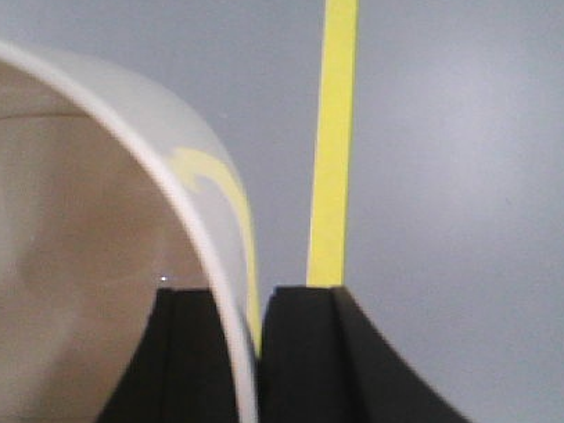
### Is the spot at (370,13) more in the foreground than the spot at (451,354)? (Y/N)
N

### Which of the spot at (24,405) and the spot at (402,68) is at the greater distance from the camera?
spot at (402,68)

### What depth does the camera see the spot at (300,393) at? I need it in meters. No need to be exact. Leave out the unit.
0.09

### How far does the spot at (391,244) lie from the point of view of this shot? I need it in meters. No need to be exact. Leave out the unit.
1.10

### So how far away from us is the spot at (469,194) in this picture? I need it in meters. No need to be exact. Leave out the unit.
1.12

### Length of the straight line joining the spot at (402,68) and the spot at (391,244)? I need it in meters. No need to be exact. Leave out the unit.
0.31

